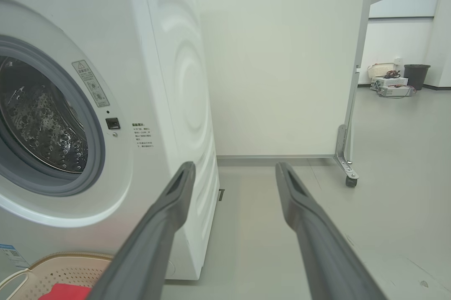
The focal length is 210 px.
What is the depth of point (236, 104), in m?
0.936
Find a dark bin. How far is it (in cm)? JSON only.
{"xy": [416, 75], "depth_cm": 279.4}
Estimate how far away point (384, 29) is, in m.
2.809
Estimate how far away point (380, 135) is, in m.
1.378
